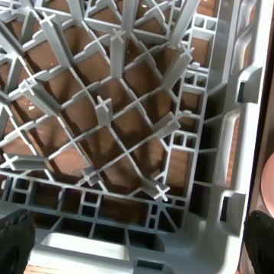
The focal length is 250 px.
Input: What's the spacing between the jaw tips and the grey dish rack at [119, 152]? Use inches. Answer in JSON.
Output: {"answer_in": 6.6}
